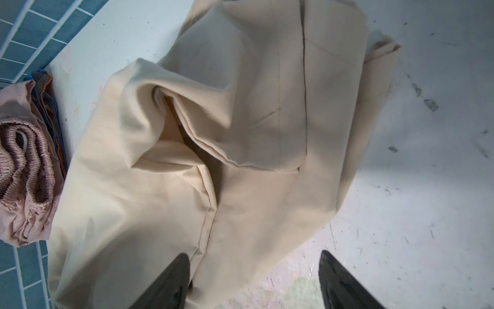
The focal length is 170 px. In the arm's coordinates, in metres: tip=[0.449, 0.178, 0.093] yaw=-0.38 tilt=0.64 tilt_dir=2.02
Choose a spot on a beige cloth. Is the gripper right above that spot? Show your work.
Beige cloth: at (256, 84)
Where the gripper would land: (285, 218)
Offset right in the picture ≈ -0.017 m
Offset up in the picture ≈ 0.104 m
Picture right, in the arm's axes = (cos(yaw), sin(yaw)) = (cos(-0.38), sin(-0.38)) = (0.929, -0.371)
Picture up, in the arm's axes = (-sin(yaw), cos(yaw)) = (0.371, 0.929)
Move = offset right × picture right + offset up × picture up = -0.017 × (0.929, -0.371) + 0.104 × (0.371, 0.929) = (0.023, 0.103) m
Target = tip + move = (0.449, 0.178) + (0.023, 0.103) = (0.472, 0.281) m
Distance to move = √(0.023² + 0.103²) = 0.106 m
Lined up (within 0.02 m)? 0.106 ≥ 0.02, so no
